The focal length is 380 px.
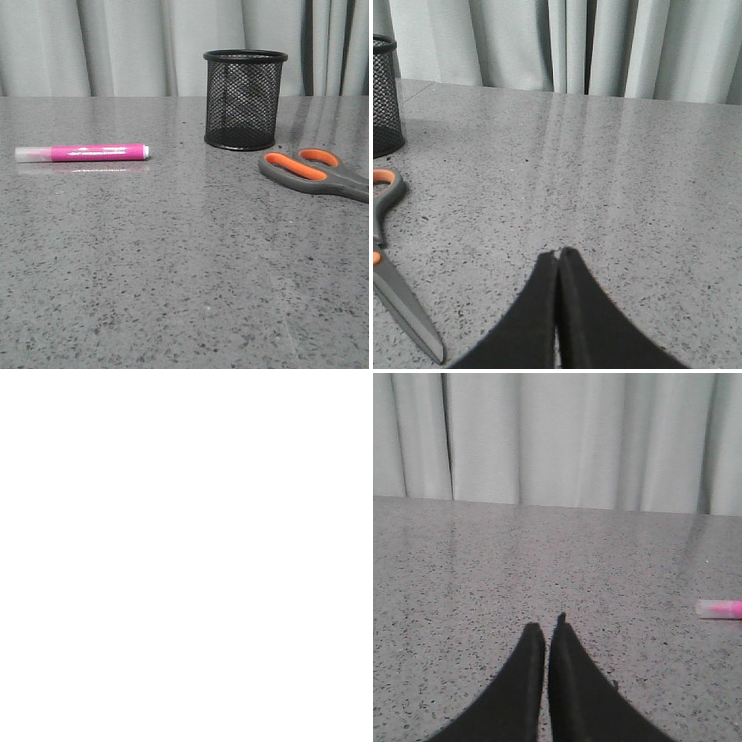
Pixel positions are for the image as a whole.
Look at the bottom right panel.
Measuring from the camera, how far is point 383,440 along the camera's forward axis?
0.565 metres

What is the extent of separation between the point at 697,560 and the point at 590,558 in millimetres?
125

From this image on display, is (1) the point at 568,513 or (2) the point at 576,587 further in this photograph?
(1) the point at 568,513

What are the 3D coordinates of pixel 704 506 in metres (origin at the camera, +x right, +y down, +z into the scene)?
(0.245, -0.084, 0.638)

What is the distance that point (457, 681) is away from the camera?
9.27 inches

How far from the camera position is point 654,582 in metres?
0.379

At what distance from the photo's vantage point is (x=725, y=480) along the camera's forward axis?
607 millimetres

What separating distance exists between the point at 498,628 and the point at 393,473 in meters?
0.410

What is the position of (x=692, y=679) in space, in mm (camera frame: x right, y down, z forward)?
(87, 79, 253)

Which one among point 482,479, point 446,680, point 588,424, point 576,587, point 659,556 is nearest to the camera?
point 446,680

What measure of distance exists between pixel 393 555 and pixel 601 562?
22.1 cm

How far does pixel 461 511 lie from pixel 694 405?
37.5 cm

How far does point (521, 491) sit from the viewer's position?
625 millimetres

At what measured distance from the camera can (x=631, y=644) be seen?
0.926 feet

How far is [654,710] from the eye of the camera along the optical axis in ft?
0.741

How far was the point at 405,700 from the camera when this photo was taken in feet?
0.722

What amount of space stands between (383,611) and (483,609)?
78 mm

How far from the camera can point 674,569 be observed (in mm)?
411

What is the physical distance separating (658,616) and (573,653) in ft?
0.798

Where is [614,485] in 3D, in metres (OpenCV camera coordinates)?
(0.091, -0.114, 0.597)

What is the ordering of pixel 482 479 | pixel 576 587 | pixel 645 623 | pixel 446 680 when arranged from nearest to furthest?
1. pixel 446 680
2. pixel 645 623
3. pixel 576 587
4. pixel 482 479

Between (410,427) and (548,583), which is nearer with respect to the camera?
(548,583)

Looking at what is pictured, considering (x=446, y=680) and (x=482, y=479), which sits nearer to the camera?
(x=446, y=680)
